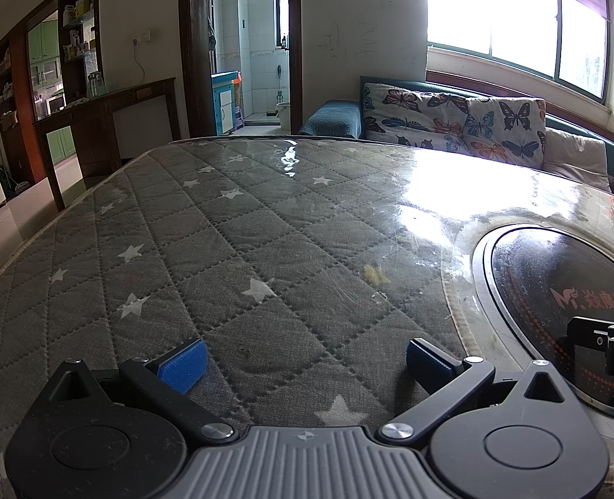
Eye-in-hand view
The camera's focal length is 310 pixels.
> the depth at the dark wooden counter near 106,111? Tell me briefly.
1.32 m, roughly.
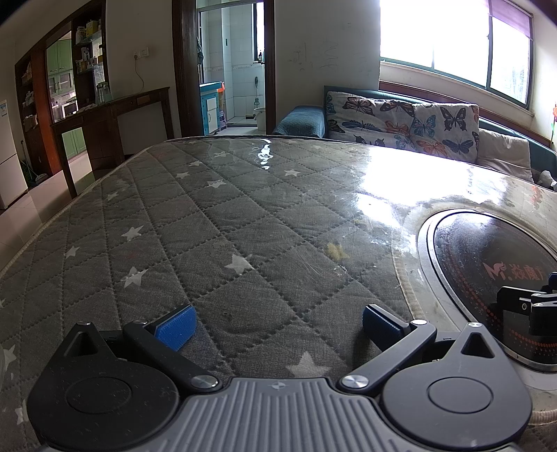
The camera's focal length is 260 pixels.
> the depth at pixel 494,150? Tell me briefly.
1.33 m, roughly.
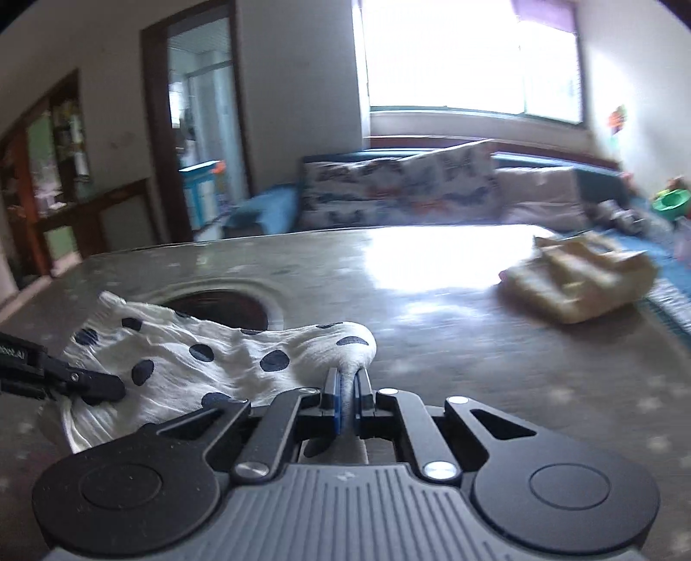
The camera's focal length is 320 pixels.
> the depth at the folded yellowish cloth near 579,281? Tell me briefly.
0.32 m, roughly.
